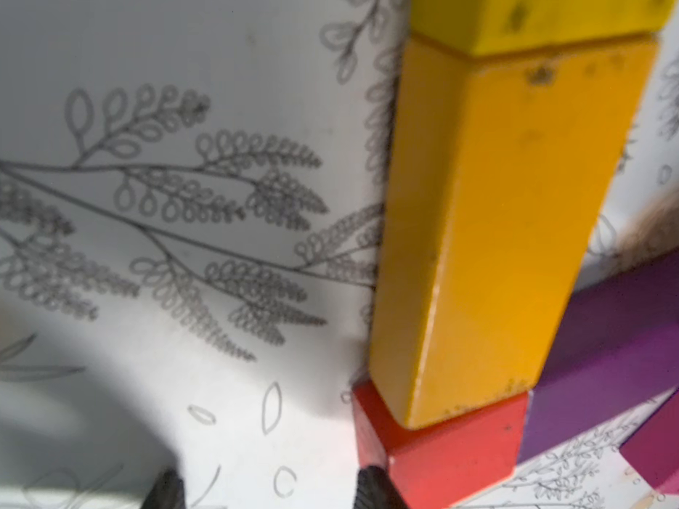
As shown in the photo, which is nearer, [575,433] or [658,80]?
[658,80]

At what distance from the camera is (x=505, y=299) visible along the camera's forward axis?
81 millimetres

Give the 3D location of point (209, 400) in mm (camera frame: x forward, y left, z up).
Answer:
(86, 23, -24)

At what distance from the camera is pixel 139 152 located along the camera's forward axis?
0.185 ft

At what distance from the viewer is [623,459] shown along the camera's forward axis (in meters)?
0.194

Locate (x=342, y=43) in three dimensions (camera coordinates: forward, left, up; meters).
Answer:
(0.061, 0.000, 0.025)

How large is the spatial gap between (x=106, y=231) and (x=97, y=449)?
41 mm

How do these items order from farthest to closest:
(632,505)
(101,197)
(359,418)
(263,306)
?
1. (632,505)
2. (359,418)
3. (263,306)
4. (101,197)

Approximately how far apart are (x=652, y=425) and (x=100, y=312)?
17.7 centimetres

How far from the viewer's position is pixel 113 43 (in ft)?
0.160

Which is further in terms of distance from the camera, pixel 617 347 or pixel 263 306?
pixel 617 347

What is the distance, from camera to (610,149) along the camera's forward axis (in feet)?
0.235

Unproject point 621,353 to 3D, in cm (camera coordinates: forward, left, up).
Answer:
(11.1, -5.5, -1.8)

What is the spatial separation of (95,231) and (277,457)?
0.064 m

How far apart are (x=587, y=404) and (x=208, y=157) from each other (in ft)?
0.318

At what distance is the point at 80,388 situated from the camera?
72 mm

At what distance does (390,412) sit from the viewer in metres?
0.098

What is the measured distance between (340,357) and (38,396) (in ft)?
0.170

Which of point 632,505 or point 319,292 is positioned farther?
point 632,505

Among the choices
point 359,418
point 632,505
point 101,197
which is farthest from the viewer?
point 632,505

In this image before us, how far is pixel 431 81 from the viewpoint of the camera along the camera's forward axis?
0.200 ft

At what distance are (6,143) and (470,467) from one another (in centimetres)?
10.0

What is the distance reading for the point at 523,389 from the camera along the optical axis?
0.099 metres
